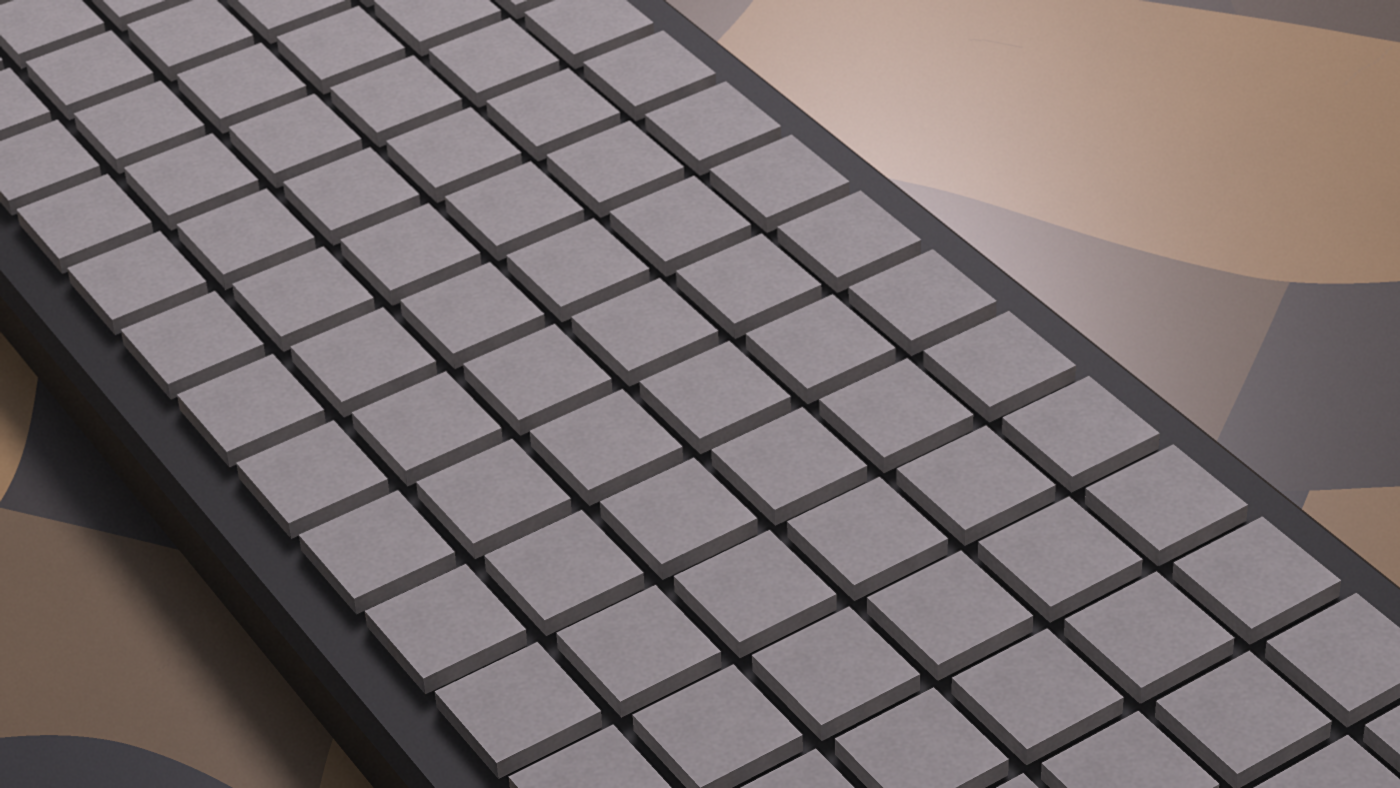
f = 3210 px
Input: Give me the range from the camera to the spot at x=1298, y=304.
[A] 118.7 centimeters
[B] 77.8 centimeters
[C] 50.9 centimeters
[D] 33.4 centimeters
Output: [C] 50.9 centimeters
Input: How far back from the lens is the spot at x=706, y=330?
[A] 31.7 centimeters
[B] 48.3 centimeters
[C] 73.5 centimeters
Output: [B] 48.3 centimeters
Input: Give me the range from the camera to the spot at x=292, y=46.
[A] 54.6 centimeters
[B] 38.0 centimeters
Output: [A] 54.6 centimeters
